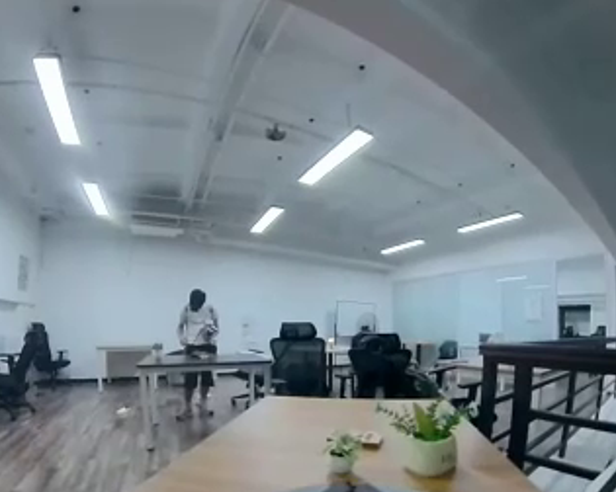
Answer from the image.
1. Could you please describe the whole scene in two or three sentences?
A person stands behind a table with a dark top in a bright room with white walls, a wood-look floor and long ceiling lights. In the foreground, green plants in pale pots sit on a light wooden surface. Black chairs, more tables and a dark railing are also in view.
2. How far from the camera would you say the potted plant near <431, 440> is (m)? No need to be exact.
0.5 meters
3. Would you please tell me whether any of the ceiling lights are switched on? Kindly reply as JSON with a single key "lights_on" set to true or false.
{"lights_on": true}
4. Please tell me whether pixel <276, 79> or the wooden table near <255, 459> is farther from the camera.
pixel <276, 79>
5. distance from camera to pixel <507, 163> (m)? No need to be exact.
4.0 meters
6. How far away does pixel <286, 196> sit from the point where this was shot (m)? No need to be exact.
5.6 meters
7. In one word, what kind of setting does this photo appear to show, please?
Office
